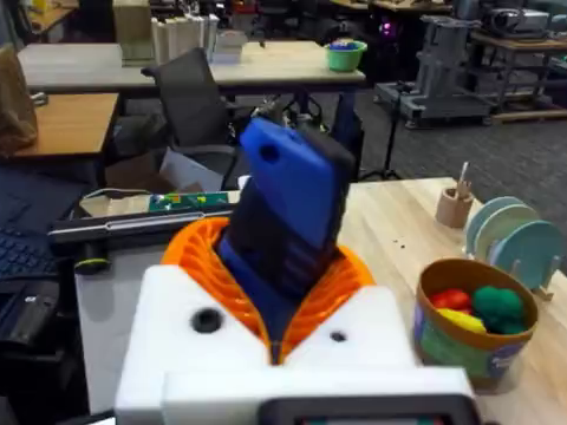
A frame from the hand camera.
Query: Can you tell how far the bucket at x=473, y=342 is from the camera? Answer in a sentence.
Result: The camera sees the bucket at x=473, y=342 at a depth of 485mm.
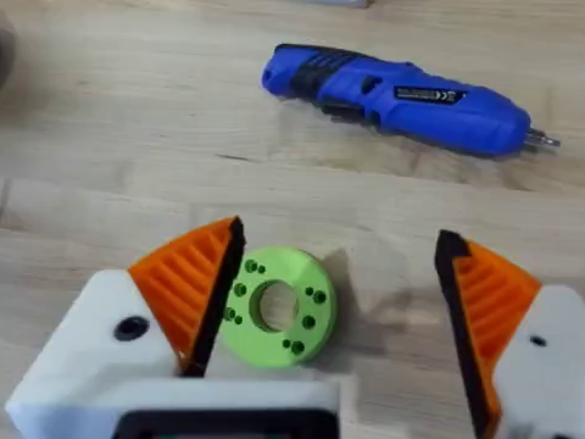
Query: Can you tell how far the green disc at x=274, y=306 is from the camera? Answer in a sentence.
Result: The camera sees the green disc at x=274, y=306 at a depth of 343mm.
